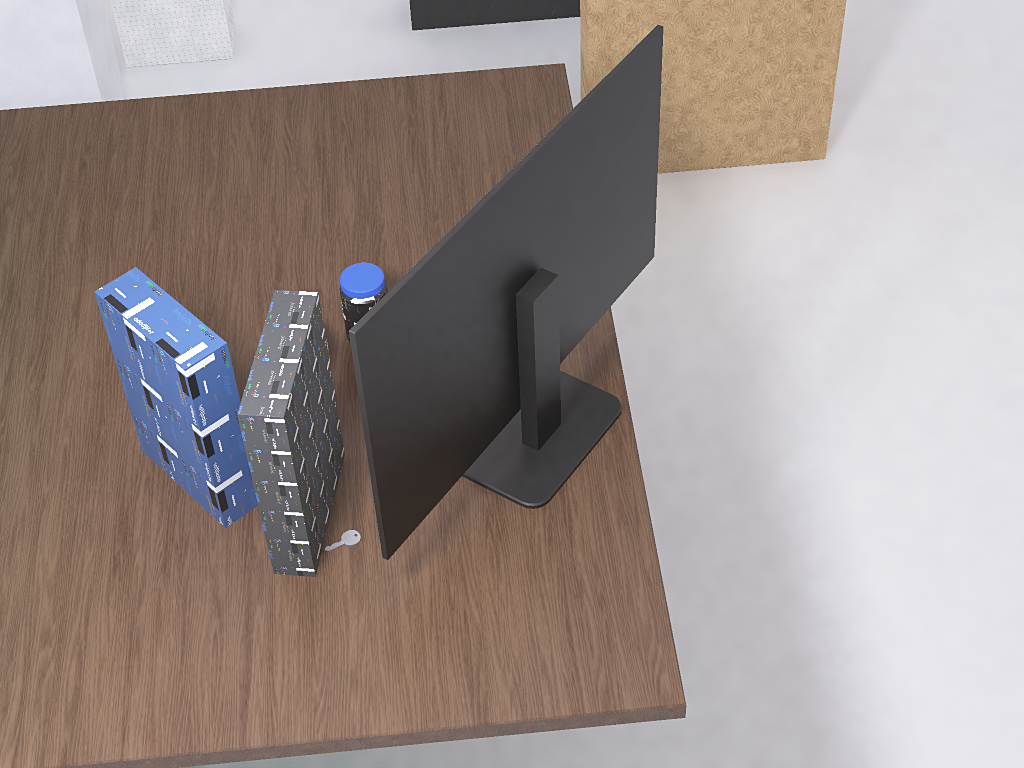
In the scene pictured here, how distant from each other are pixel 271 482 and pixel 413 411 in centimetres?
19.2

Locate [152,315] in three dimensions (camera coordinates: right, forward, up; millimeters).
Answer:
(-421, 1962, 80)

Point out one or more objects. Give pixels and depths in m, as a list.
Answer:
- monitor (513, 314): 2.006 m

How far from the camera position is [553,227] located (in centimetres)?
200.4

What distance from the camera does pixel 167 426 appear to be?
2.067 meters

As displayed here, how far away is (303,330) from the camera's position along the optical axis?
1933 millimetres

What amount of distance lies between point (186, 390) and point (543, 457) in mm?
484

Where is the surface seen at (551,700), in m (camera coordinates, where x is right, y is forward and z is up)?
(0.045, 1.929, -0.365)

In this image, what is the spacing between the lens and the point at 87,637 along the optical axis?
2.011 metres

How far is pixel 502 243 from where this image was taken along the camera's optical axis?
1.905 m

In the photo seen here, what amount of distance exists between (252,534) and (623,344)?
132.0 centimetres

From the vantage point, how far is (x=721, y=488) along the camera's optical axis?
302.7cm

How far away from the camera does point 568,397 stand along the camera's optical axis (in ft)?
7.335

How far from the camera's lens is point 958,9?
400.1 centimetres

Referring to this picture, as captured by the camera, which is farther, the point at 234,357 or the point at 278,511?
the point at 234,357

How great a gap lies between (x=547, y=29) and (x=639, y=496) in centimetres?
211.8

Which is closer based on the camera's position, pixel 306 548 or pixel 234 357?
pixel 306 548

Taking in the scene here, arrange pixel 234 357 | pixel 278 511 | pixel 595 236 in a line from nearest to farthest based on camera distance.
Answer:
1. pixel 278 511
2. pixel 595 236
3. pixel 234 357
